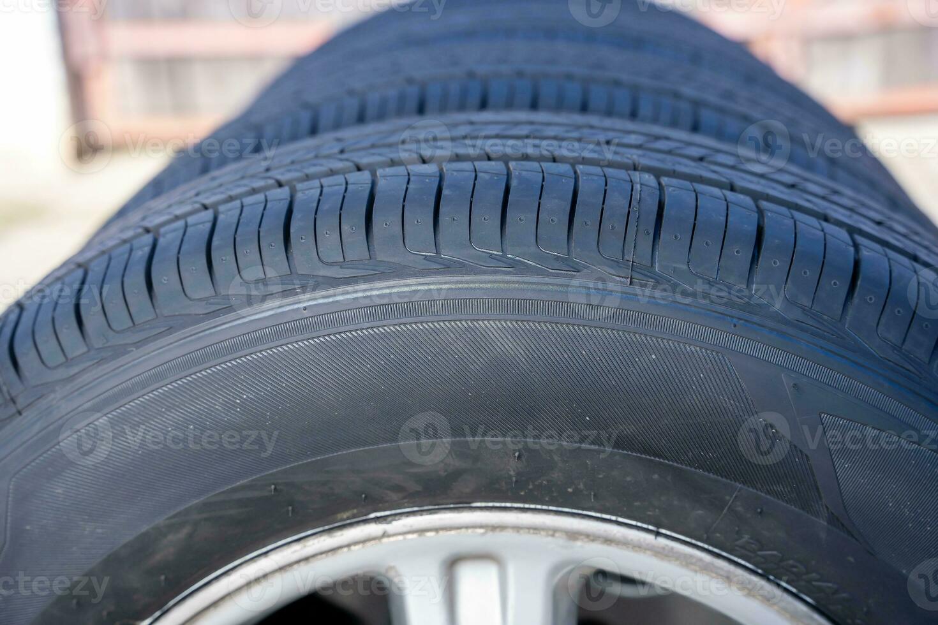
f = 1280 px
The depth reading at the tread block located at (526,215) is 48 cm.
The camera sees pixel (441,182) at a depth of 50 cm.
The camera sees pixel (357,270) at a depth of 48 cm.
